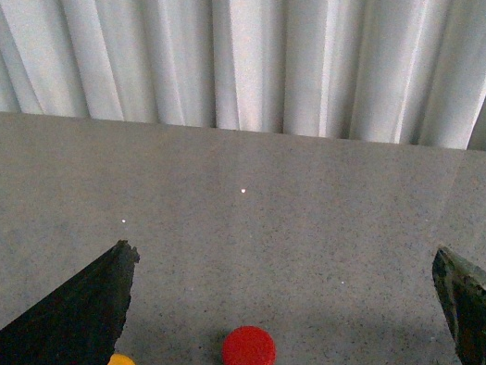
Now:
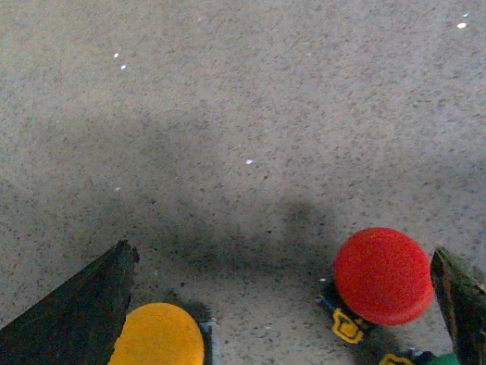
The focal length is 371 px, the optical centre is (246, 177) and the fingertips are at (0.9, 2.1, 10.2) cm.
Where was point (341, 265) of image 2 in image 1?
[226, 347]
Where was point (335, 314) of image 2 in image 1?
out of view
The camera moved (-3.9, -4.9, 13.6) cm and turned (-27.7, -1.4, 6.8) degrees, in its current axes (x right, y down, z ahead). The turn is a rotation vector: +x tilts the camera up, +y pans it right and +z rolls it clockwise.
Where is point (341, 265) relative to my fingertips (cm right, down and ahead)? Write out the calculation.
Same point in image 1: (226, 347)
Lens distortion: small
Corrected for the turn = (226, 347) rotated by (27.7, 1.4, -6.8) degrees = (245, 158)
Shift in y = 158 - 265 = -107 px
Pixels from centre = 158 - 177 = -19 px
Depth = (focal length * move down - pixels from centre * move ahead) / shift = (371 * (-4.9) - (-19) * 13.6) / (-107) = (-1817.9 - (-258.4)) / (-107) = -1559.5 / (-107) = 14.6 cm
Right of the camera = (x - centre x) * depth / focal length = (341 - 246) * 14.6 / 371 = 3.7 cm
Down from the camera = (y - centre y) * depth / focal length = (265 - 177) * 14.6 / 371 = 3.5 cm
Offset = (right, down, depth) - fingertips = (3.7, 3.5, 14.6) - (0.9, 2.1, 10.2) = (2.8, 1.4, 4.4) cm
Would closing now pinch that exact spot? no
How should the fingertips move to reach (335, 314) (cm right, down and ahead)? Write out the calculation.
Same point in image 1: out of view, so can't triangulate
Depth ≈ 17.3 cm
Right of the camera = (x - centre x) * depth / focal length = (335 - 246) * 17.3 / 371 = 4.2 cm
Down from the camera = (y - centre y) * depth / focal length = (314 - 177) * 17.3 / 371 = 6.4 cm
Offset = (right, down, depth) - fingertips = (4.2, 6.4, 17.3) - (0.9, 2.1, 10.2) = (3.3, 4.3, 7.1) cm
Would closing now pinch that exact spot? no
